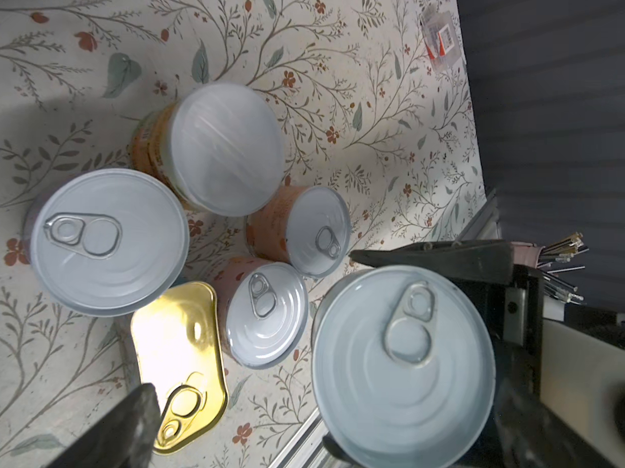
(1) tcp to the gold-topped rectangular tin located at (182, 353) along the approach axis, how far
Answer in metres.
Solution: approximately 0.100 m
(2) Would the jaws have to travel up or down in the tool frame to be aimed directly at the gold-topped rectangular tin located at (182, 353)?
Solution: down
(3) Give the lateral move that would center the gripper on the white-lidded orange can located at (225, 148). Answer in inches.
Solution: left: 2.2 in
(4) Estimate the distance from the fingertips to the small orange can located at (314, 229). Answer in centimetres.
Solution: approximately 19.6 cm
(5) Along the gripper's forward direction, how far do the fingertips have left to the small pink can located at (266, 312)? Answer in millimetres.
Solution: approximately 135 mm
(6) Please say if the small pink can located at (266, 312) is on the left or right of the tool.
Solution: left
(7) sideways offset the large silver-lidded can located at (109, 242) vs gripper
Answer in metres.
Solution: left: 0.115 m
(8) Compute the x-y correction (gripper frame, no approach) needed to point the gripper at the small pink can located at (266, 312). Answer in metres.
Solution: left: 0.043 m, down: 0.095 m
